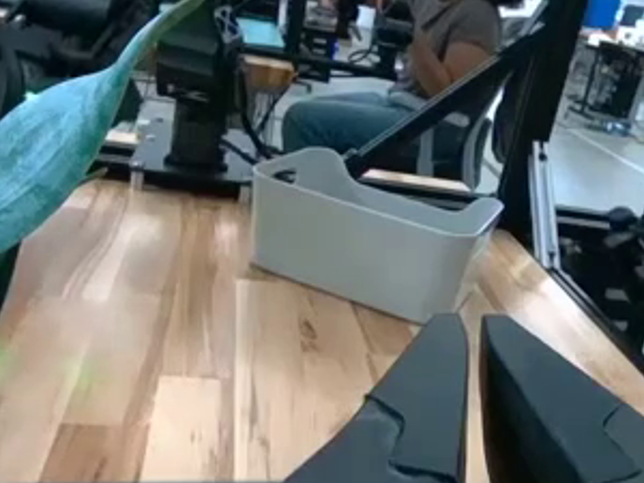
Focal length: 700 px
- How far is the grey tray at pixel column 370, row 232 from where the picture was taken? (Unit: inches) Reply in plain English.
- Along the camera's viewing axis, the grey tray at pixel column 370, row 232 is 22.7 inches out.
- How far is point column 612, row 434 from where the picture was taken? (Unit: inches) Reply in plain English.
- Along the camera's viewing axis, point column 612, row 434 is 2.5 inches out.
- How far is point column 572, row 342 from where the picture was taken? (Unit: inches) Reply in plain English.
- Along the camera's viewing axis, point column 572, row 342 is 22.7 inches out.
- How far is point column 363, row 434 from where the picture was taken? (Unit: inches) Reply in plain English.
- Along the camera's viewing axis, point column 363, row 434 is 2.7 inches out.
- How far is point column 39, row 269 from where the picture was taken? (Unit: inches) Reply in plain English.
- Along the camera's viewing axis, point column 39, row 269 is 22.2 inches out.
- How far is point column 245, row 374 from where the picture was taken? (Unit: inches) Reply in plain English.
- Along the camera's viewing axis, point column 245, row 374 is 18.5 inches out.
